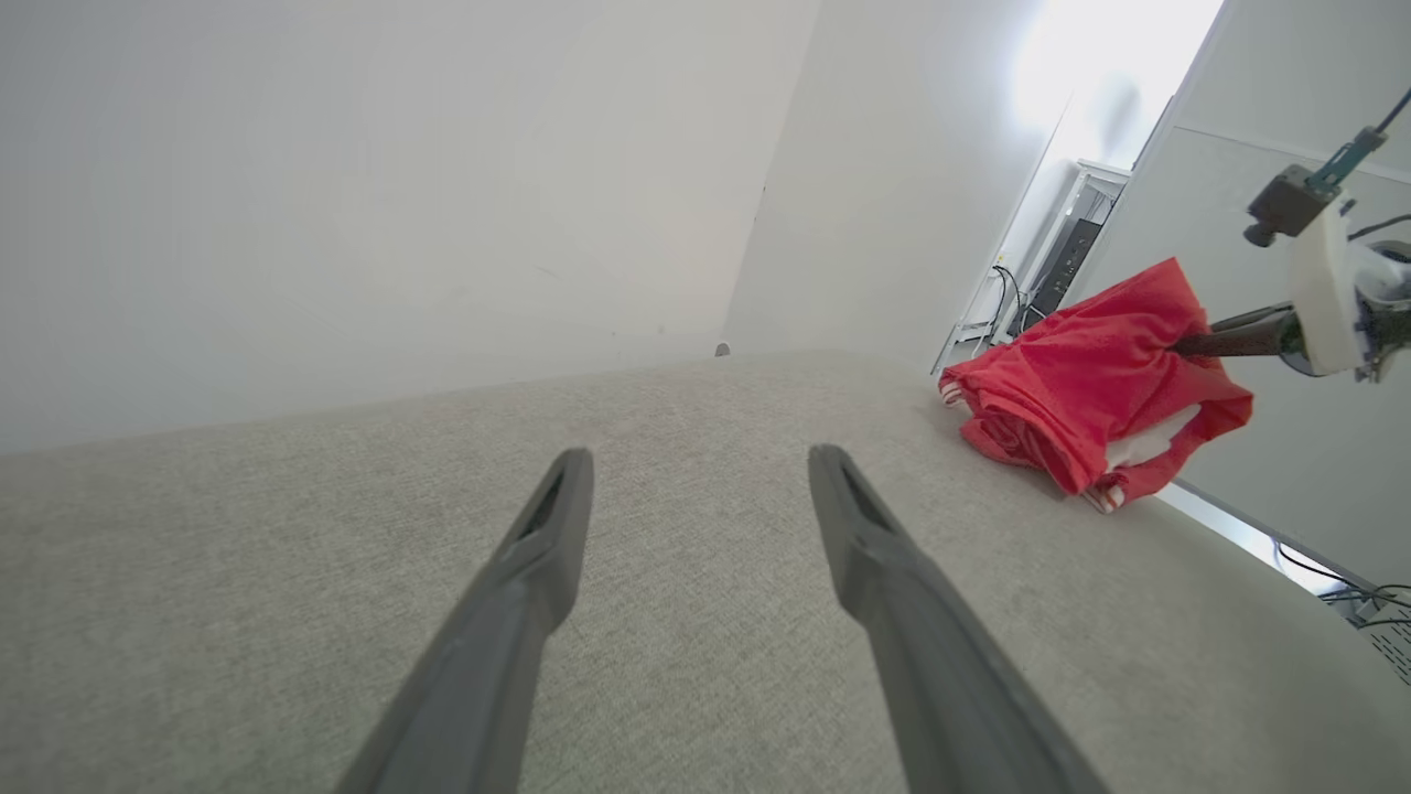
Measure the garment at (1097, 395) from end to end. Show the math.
Physical span ~ 13.9 cm
Opposite edges: (1055, 312), (1147, 494)
Span in the image = sqrt((1147 - 1055)**2 + (494 - 312)**2) = 204 px
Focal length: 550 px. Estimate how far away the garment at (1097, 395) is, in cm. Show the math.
Depth = focal length * physical span / span in the image = 550 * 13.9 / 204 = 37.5 cm
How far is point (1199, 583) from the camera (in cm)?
28.5
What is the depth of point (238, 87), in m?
0.287
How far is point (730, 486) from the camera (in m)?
0.250
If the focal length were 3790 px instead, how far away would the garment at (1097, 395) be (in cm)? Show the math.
Depth = focal length * physical span / span in the image = 3790 * 13.9 / 204 = 258.2 cm
